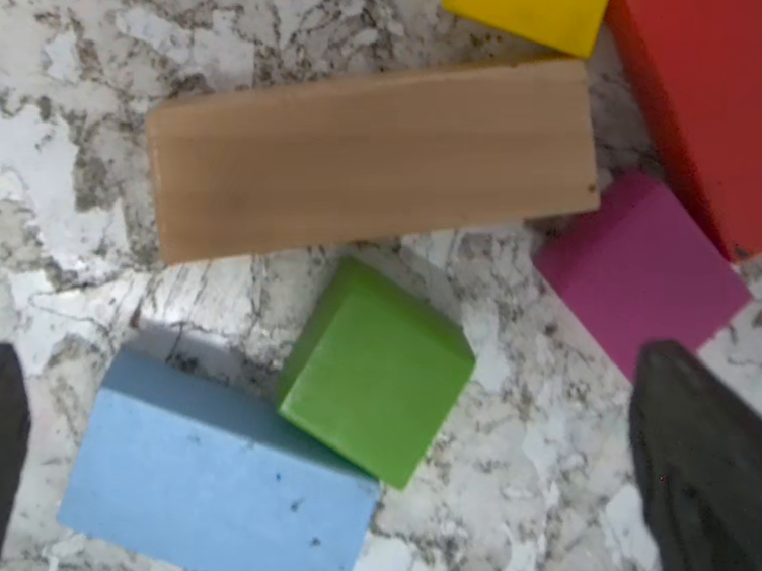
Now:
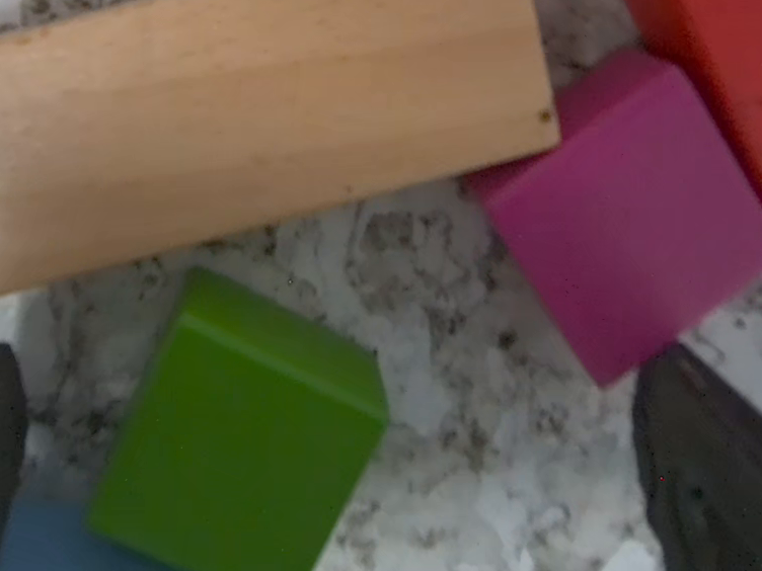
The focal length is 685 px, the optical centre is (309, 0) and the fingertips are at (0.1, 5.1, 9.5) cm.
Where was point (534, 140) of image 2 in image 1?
[583, 203]
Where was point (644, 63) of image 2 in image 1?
[654, 173]
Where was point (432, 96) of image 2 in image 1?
[519, 162]
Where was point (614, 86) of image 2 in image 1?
[638, 188]
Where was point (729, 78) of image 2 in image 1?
[702, 167]
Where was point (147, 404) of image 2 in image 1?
[312, 343]
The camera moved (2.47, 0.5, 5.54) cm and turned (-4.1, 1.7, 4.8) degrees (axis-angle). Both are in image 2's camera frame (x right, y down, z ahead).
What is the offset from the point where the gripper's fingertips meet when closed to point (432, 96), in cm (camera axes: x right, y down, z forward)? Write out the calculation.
Same point in image 1: (519, 162)
Lens distortion: small
Corrected for the turn = (519, 162) rotated by (4.1, -1.7, -4.8) degrees = (505, 93)
Shift in x = 505 - 432 = 73 px
Pixels from centre = 505 - 309 = 196 px
Depth = (focal length * move right - pixels from centre * move ahead) / shift = (685 * 2.47 - 196 * 5.54) / 73 = (1691.95 - 1085.84) / 73 = 606.11 / 73 = 8.3 cm
Right of the camera = (x - centre x) * depth / focal length = (432 - 309) * 8.3 / 685 = 1.5 cm
Down from the camera = (y - centre y) * depth / focal length = (96 - 0) * 8.3 / 685 = 1.2 cm
Offset = (right, down, depth) - fingertips = (1.5, 1.2, 8.3) - (0.1, 5.1, 9.5) = (1.4, -3.9, -1.2) cm
Would closing now pinch that exact spot? no
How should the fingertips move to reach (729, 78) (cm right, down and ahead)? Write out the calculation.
Same point in image 1: (702, 167)
Lens distortion: small
Corrected for the turn = (702, 167) rotated by (4.1, -1.7, -4.8) degrees = (681, 82)
Shift in x = 681 - 729 = -48 px
Pixels from centre = 681 - 309 = 372 px
Depth = (focal length * move right - pixels from centre * move ahead) / shift = (685 * 2.47 - 372 * 5.54) / (-48) = (1691.95 - 2060.88) / (-48) = -368.93 / (-48) = 7.7 cm
Right of the camera = (x - centre x) * depth / focal length = (729 - 309) * 7.7 / 685 = 4.7 cm
Down from the camera = (y - centre y) * depth / focal length = (78 - 0) * 7.7 / 685 = 0.9 cm
Offset = (right, down, depth) - fingertips = (4.7, 0.9, 7.7) - (0.1, 5.1, 9.5) = (4.6, -4.2, -1.8) cm
Would closing now pinch that exact spot? no
